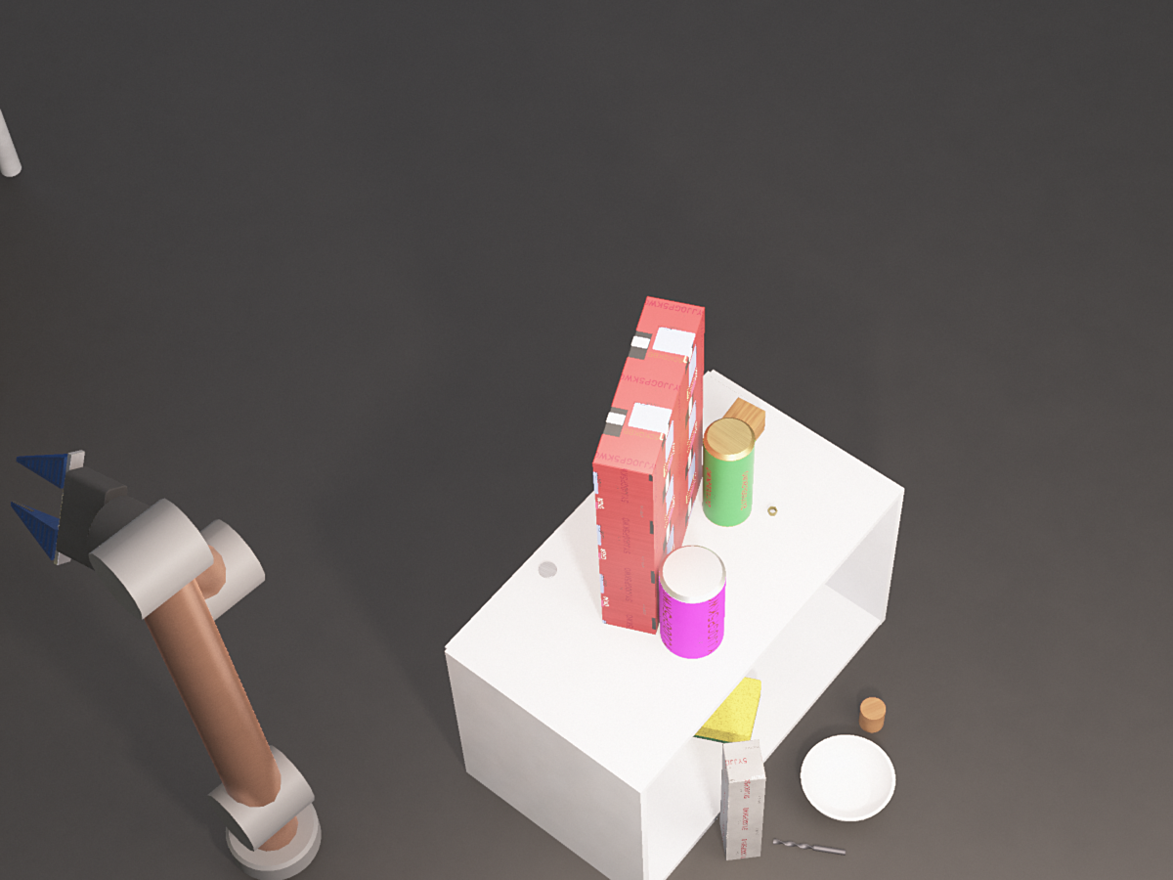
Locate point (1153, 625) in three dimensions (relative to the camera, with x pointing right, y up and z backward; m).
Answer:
(0.657, -0.215, -2.587)

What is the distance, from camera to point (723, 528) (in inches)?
92.72

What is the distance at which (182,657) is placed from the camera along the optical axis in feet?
6.986

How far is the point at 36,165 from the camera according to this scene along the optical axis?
3052mm

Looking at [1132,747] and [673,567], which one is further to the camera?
[1132,747]

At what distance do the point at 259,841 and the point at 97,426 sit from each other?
26.79 inches

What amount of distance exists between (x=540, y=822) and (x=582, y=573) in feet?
1.033

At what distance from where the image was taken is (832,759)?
2493mm

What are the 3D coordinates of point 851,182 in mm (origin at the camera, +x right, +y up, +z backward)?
(354, 344, -2983)

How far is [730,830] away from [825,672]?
0.264 m

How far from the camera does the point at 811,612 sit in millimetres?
2603

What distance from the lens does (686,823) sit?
2.457 meters

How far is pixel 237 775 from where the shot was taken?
229.5 cm

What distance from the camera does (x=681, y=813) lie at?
2465 mm

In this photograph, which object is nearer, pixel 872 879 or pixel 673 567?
pixel 673 567

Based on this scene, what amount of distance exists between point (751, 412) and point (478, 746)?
467mm

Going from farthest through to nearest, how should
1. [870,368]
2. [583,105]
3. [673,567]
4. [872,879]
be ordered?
[583,105], [870,368], [872,879], [673,567]
